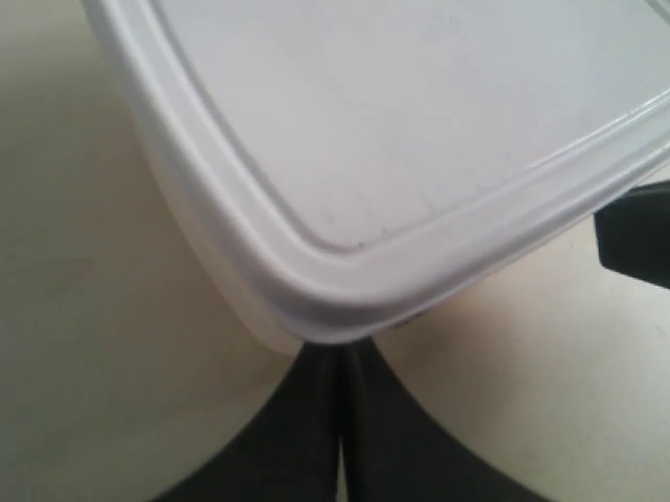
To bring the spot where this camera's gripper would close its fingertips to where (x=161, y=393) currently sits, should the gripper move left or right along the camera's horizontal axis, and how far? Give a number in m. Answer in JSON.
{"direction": "left", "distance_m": 0.051}

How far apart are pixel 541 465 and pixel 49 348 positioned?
153 mm

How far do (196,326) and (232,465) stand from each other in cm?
10.0

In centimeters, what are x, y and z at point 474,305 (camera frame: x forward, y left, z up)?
(18.5, -5.1, -2.8)

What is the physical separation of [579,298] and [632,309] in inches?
0.87

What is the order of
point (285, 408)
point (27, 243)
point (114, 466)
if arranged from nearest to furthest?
1. point (285, 408)
2. point (114, 466)
3. point (27, 243)

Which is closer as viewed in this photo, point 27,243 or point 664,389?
point 27,243

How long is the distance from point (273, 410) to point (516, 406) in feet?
0.386

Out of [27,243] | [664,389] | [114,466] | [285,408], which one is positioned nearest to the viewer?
[285,408]

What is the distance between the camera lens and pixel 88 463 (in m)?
0.138

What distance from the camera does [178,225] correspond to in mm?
175

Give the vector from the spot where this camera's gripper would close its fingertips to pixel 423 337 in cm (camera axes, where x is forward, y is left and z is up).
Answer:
(5.5, -2.9, -0.5)

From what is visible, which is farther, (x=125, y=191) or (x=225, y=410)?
(x=125, y=191)

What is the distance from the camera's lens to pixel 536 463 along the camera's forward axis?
0.536 feet

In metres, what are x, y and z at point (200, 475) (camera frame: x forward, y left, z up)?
(0.063, 0.016, -0.030)

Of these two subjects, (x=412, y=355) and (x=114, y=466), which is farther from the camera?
(x=412, y=355)

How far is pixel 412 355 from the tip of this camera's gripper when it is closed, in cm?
5.8

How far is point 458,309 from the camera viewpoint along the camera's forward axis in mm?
183

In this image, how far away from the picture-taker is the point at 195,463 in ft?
0.471

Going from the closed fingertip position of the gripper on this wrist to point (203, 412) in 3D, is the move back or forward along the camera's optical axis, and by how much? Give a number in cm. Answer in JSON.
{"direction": "forward", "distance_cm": 3.0}

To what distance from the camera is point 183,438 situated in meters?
0.146

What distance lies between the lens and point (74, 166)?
17.7 centimetres

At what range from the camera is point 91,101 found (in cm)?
19.1

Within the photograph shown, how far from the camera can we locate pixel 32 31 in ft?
0.655

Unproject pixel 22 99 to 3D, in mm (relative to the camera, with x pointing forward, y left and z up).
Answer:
(185, 110, 46)

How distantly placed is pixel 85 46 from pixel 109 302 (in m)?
0.106

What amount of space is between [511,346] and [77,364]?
0.455ft
